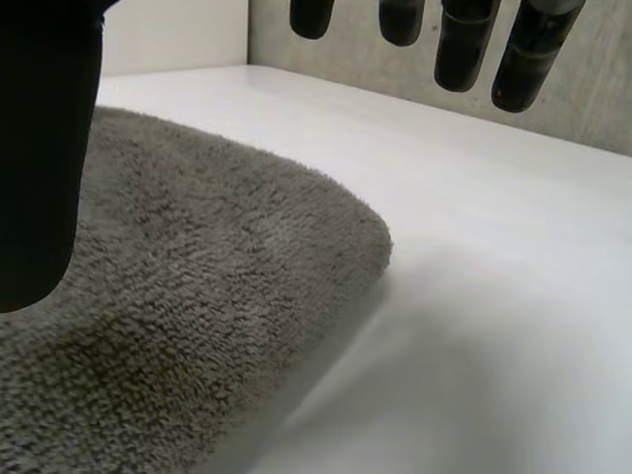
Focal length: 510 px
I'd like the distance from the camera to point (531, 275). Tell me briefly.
The range from the camera to point (531, 275) is 32.1 cm.
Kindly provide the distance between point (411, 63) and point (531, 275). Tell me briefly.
As the crow flies, point (411, 63) to point (531, 275) is 46.1 cm.
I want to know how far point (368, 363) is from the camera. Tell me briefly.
The range from the camera to point (368, 363) is 23.3 cm.
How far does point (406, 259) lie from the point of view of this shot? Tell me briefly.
Point (406, 259) sits 32.3 cm from the camera.
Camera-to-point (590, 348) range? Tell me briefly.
Point (590, 348) is at a depth of 26.3 cm.
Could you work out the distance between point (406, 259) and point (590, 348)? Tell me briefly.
Point (406, 259) and point (590, 348) sit about 11.2 cm from each other.
